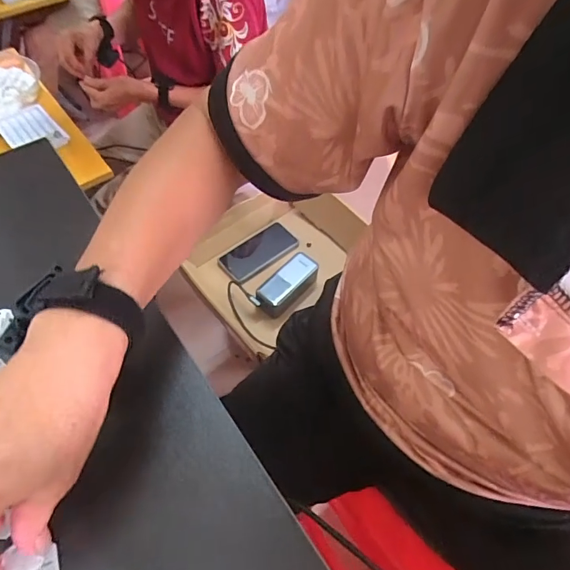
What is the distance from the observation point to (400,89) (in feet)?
0.650

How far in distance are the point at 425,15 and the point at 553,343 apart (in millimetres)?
157

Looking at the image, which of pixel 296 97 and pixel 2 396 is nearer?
pixel 2 396

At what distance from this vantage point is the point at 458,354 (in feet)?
0.881

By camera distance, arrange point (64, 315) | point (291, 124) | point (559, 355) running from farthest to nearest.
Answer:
point (291, 124) > point (64, 315) > point (559, 355)

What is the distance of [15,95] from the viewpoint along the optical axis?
952mm

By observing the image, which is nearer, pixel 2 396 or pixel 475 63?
pixel 475 63

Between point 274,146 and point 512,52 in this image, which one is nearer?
point 512,52

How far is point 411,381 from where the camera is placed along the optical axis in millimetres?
330

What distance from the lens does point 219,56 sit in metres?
0.838

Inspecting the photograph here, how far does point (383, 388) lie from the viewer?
35.1cm

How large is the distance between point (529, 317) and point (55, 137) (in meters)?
0.909

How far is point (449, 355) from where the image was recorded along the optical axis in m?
0.275

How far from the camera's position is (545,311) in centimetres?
19.4

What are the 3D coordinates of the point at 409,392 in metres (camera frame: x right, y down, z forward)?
(0.098, 0.084, 0.332)

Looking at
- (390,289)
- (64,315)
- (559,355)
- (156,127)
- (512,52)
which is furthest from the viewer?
(156,127)

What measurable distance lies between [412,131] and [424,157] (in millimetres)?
15

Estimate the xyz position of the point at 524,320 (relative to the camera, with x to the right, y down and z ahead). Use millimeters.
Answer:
(113, 17, 200)

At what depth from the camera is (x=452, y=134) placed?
0.200 metres

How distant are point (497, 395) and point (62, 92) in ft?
6.389

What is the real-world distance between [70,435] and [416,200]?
0.223 metres

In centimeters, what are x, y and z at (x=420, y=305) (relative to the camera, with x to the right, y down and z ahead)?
(8.8, 1.3, 27.4)

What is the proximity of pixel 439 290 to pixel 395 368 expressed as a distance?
0.098 m
